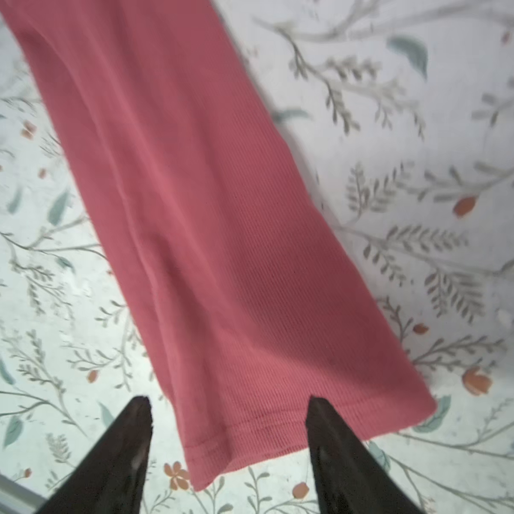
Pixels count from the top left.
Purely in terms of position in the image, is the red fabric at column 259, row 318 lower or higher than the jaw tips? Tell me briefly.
The red fabric at column 259, row 318 is higher in the image.
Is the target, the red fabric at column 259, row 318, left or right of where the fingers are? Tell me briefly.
Right, judging by the image.
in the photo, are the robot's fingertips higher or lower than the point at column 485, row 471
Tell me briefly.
In the photo, the robot's fingertips appear higher than the point at column 485, row 471.
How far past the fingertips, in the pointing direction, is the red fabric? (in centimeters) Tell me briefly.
6.5cm from the fingertips.
